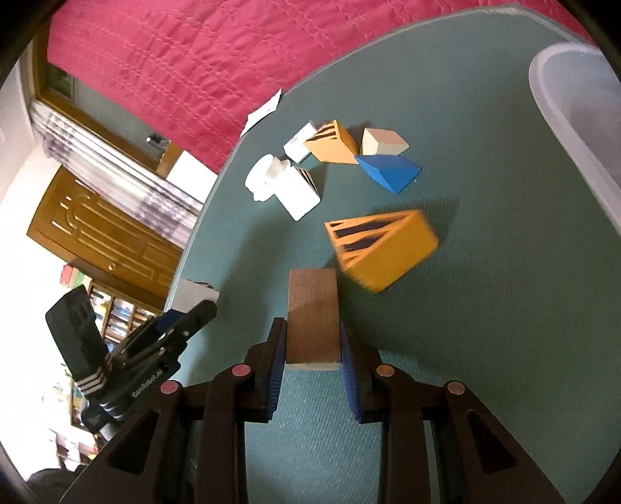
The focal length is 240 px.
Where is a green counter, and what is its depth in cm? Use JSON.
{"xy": [485, 330], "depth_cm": 7.6}
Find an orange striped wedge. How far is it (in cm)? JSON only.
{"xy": [382, 248], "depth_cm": 10.0}
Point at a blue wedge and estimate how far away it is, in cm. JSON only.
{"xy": [390, 173], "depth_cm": 13.1}
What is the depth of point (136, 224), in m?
1.920
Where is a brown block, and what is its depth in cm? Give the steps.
Pixel: (313, 316)
Endpoints: (287, 318), (340, 318)
Apparent size = 340 - 287 = 53 px
True size: about 2.7 cm
Depth = focal length * true size / apparent size = 240 * 2.7 / 53 = 12.2 cm
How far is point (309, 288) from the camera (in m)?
0.130
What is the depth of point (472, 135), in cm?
11.1
